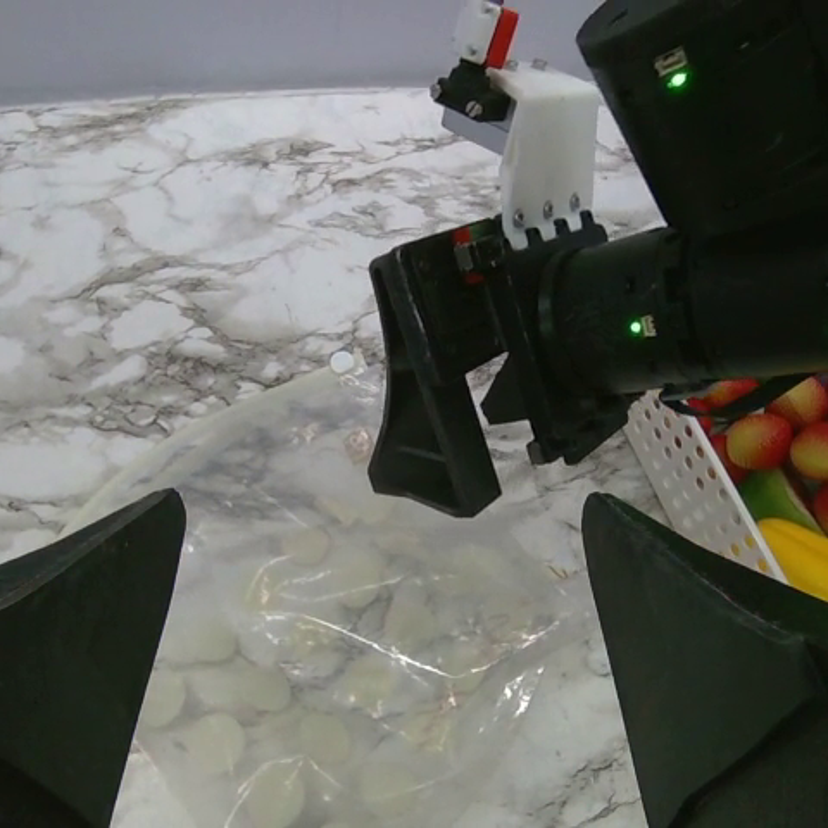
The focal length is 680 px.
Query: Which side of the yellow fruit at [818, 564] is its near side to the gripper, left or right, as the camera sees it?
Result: left
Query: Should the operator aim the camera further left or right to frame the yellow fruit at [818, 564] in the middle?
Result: right
